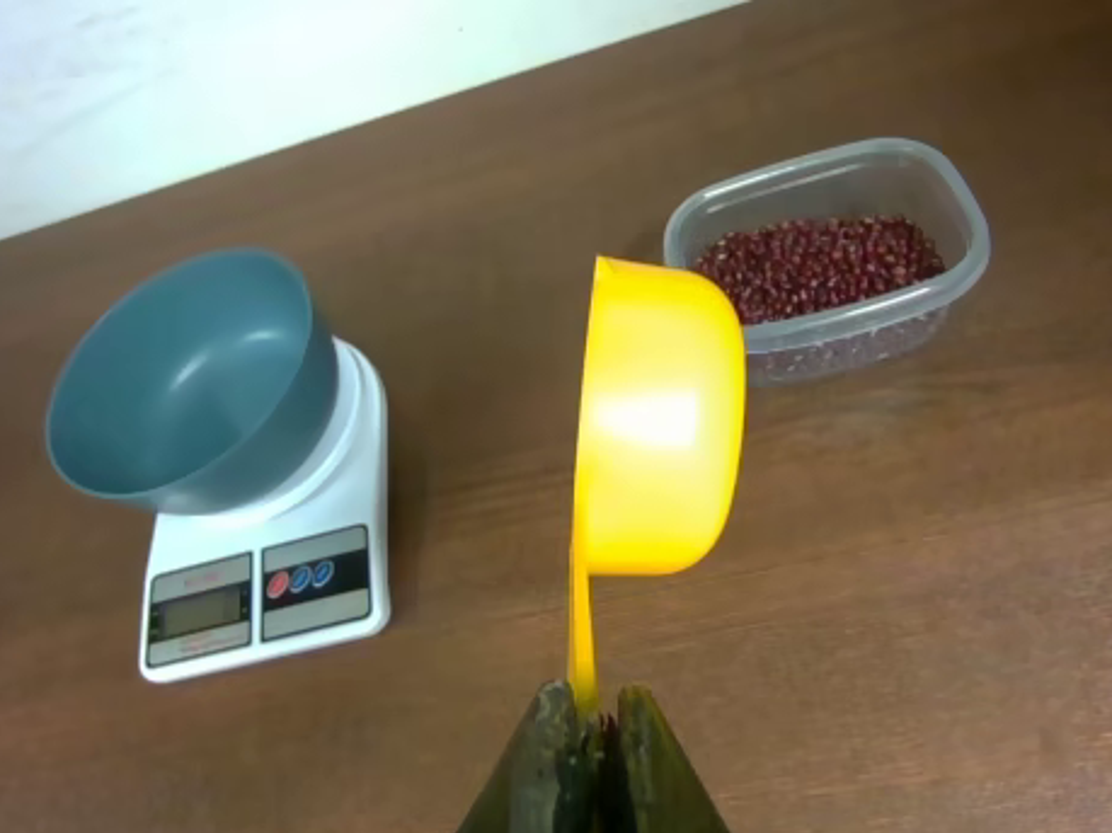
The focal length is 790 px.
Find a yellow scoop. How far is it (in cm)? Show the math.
Location: (665, 383)
Opposite edges: (575, 483), (730, 498)
Span in the image = sqrt((730 - 575)**2 + (498 - 483)**2) = 156 px
Real span ~ 2.6 cm
Distance from the camera = focal length * real span / span in the image = 790 * 2.6 / 156 = 13.2 cm
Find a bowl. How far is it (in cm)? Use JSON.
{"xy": [880, 177], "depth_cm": 44.5}
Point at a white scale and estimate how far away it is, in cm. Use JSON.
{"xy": [265, 572], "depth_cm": 45.6}
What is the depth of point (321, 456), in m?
0.46
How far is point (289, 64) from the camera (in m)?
0.65
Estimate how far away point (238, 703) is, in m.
0.44
